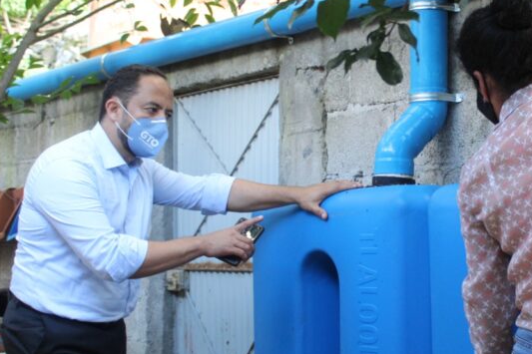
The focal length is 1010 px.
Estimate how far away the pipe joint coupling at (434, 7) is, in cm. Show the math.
Opposite edges: (409, 5), (459, 7)
Physical span ≈ 16.8 cm
Apparent span = √((459 − 409)² + (7 − 5)²) = 50 px
Depth = focal length × physical span ÷ apparent span = 1010 × 16.8 ÷ 50 = 339.4 cm
